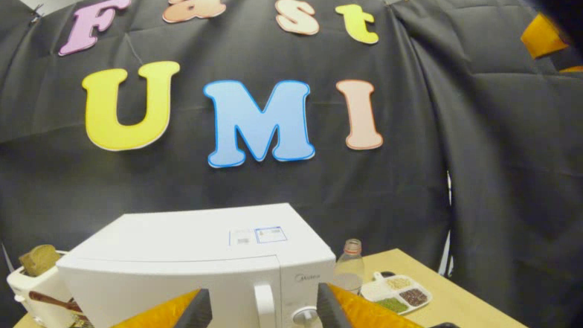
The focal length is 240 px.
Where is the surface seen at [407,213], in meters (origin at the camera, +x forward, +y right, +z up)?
(0.885, 0.489, -0.223)

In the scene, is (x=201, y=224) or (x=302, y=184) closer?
(x=201, y=224)

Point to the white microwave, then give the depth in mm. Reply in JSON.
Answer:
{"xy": [180, 276], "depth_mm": 243}

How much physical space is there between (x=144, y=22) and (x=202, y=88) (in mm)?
441

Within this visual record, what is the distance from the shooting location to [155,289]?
23.1 centimetres

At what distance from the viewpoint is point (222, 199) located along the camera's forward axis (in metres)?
0.729

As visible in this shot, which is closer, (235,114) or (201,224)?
(201,224)

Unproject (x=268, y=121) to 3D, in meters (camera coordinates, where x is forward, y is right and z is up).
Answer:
(0.773, -0.075, 0.161)

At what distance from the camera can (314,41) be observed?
839 millimetres

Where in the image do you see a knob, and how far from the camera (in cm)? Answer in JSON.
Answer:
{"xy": [304, 317], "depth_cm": 27.2}

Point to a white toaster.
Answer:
(35, 287)

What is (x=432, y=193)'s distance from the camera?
0.892m

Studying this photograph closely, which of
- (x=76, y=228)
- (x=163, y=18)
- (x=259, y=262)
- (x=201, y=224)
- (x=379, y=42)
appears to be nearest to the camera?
(x=259, y=262)

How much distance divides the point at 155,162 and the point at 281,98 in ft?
1.567

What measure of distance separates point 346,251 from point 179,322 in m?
0.344

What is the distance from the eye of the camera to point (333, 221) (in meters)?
0.840

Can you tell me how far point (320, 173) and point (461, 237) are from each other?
67.6 cm

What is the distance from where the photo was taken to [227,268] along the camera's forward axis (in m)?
0.260

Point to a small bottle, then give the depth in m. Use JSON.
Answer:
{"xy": [352, 257], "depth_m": 0.376}

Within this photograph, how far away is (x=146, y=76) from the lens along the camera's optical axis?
62.4 cm

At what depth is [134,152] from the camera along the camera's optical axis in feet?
2.029
